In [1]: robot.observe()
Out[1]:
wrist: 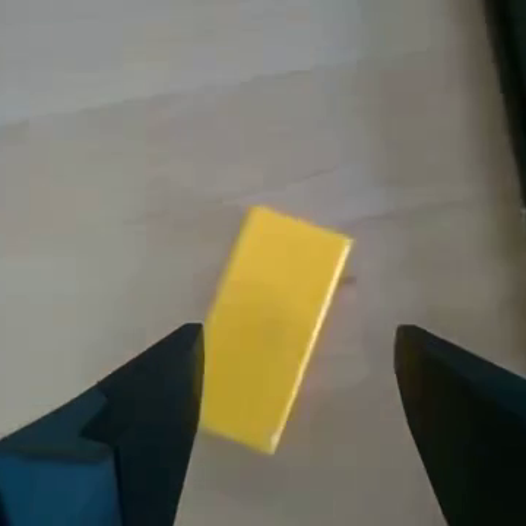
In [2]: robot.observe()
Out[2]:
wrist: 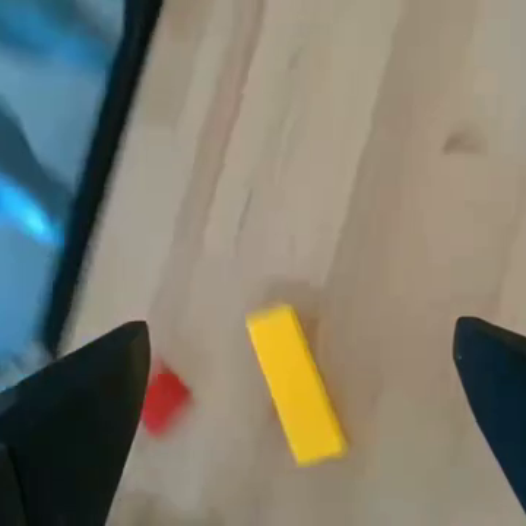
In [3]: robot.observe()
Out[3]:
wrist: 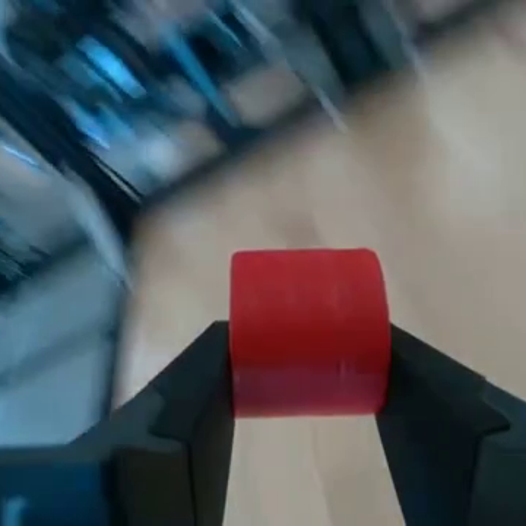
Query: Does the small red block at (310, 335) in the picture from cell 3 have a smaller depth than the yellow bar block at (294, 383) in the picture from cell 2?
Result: yes
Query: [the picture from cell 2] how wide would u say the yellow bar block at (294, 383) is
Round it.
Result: 3 cm
